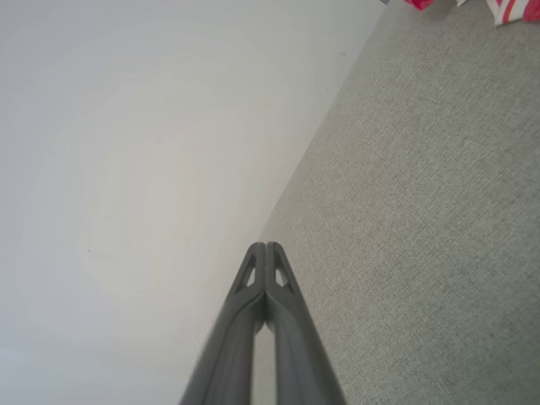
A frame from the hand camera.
Which has the larger distance to the camera, the spot at 473,21 or the spot at 459,291? Format: JSON
=> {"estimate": "spot at 473,21"}
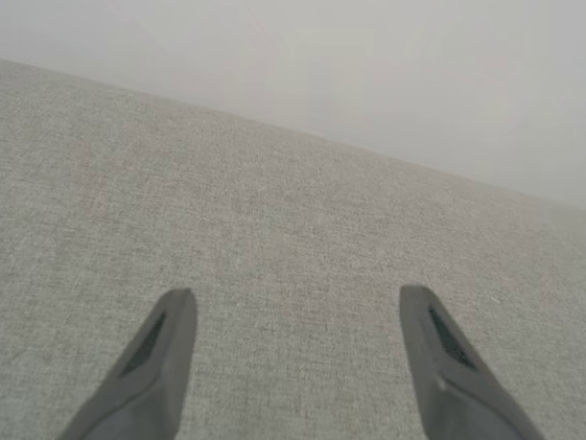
Which has the larger distance to the camera, the spot at 273,359 or the spot at 542,309? Format: JSON
=> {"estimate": "spot at 542,309"}
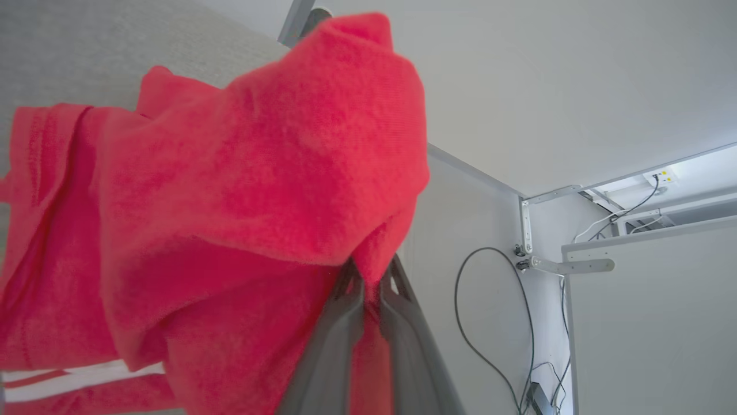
Which has the larger distance to the camera, the spot at 169,23 or the spot at 68,89? Format: JSON
=> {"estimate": "spot at 169,23"}
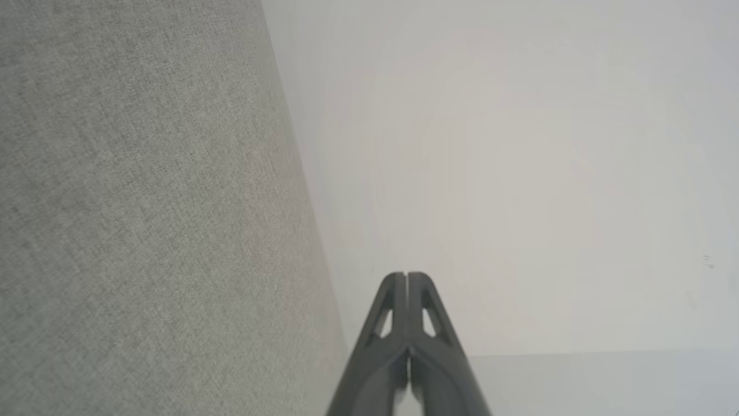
Which has the larger distance to the camera, the spot at 69,294 or the spot at 154,199? Format: JSON
=> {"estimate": "spot at 154,199"}
